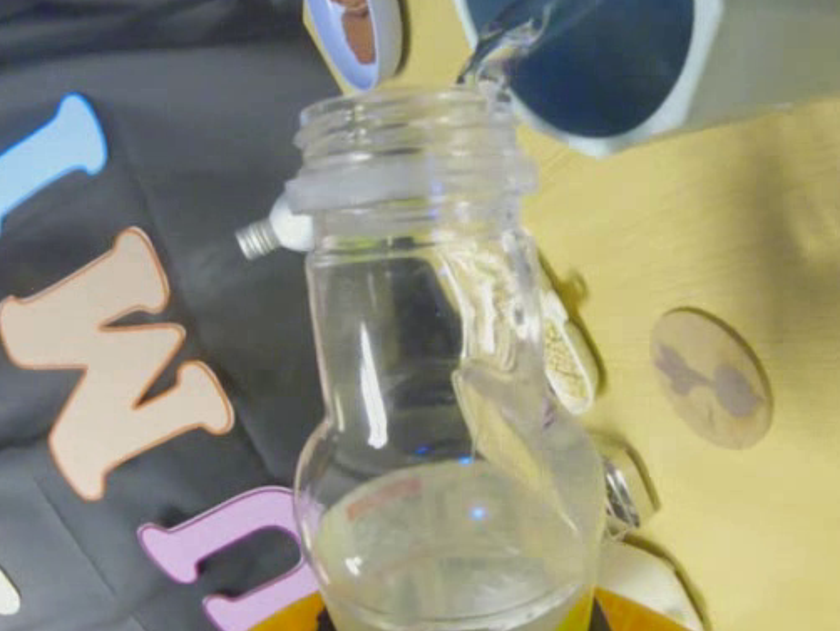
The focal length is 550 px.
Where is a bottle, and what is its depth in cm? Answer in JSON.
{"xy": [450, 467], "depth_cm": 9.1}
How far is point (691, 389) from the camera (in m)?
0.326
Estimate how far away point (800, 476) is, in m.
0.271
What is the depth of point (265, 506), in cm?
73.8
